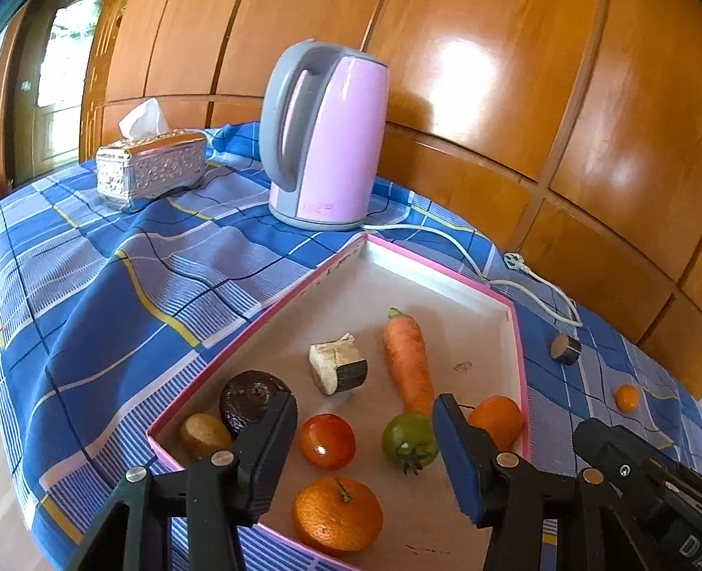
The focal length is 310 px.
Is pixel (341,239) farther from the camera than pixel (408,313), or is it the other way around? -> Pixel (341,239)
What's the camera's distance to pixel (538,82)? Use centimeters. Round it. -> 36 centimetres
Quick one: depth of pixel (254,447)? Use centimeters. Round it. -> 8 centimetres
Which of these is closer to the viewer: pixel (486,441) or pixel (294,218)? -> Pixel (486,441)
